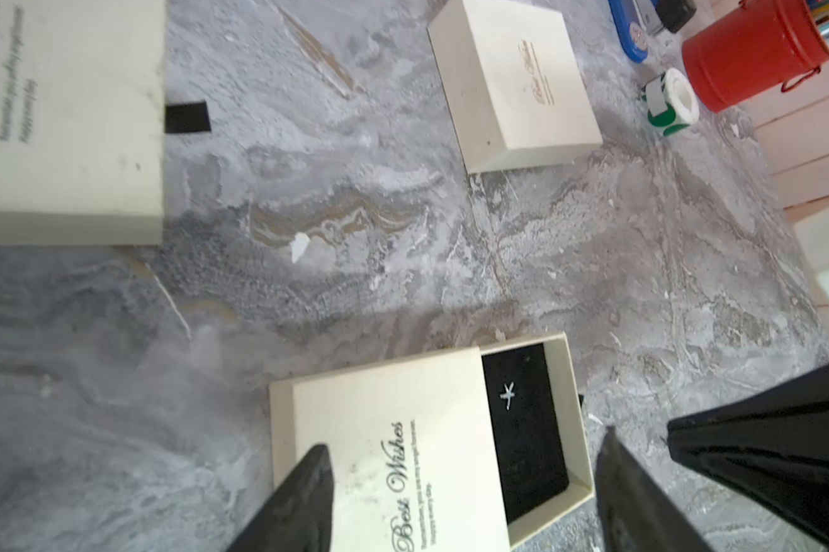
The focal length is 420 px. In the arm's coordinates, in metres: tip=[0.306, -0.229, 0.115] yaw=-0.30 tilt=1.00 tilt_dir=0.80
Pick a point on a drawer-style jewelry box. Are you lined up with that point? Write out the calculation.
Drawer-style jewelry box: at (394, 458)
Spot straight below the gripper: (359, 436)
Gap right in the picture ≈ 0.014 m
Gap up in the picture ≈ -0.007 m
Picture right, in the arm's axes = (cos(yaw), sin(yaw)) = (cos(-0.30), sin(-0.30)) = (0.955, -0.296)
Picture up, in the arm's axes = (-sin(yaw), cos(yaw)) = (0.296, 0.955)
Move = gap right * picture right + gap up * picture up = 0.014 * (0.955, -0.296) + (-0.007) * (0.296, 0.955) = (0.011, -0.011) m
New position = tip + move = (0.306, -0.229) + (0.011, -0.011) = (0.317, -0.240) m
Distance to move = sqrt(0.011^2 + (-0.011)^2) = 0.016 m
Lined up (within 0.02 m)? 0.016 < 0.02, so yes
